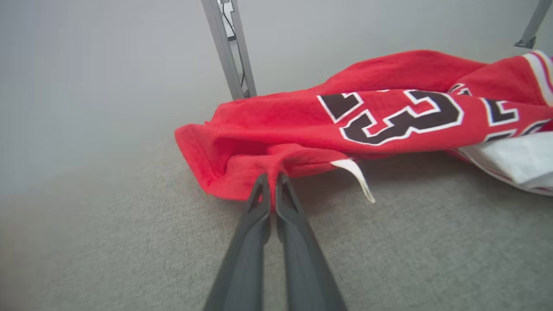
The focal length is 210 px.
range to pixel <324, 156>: 13.5 cm
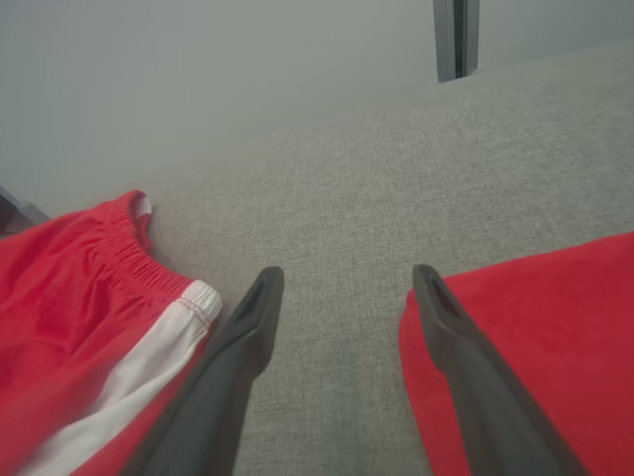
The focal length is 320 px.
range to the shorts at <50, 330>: 19.2 cm
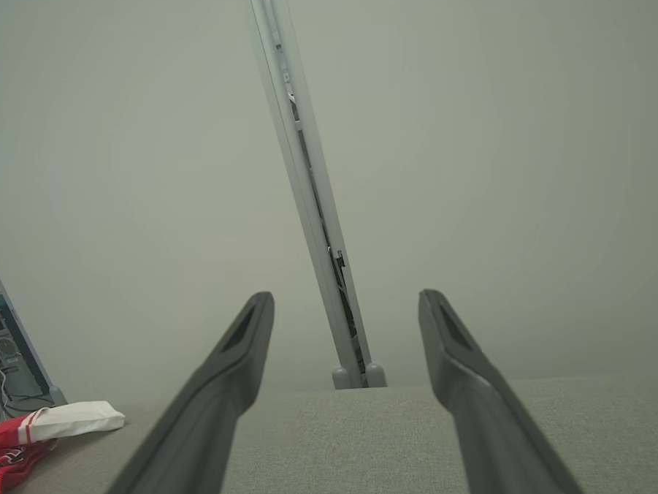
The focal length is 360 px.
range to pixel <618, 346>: 58.0 cm
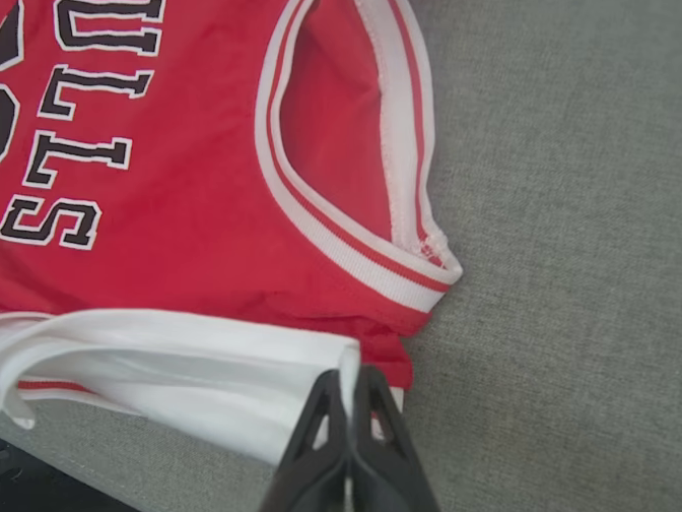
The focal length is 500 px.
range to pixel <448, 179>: 17.5 cm
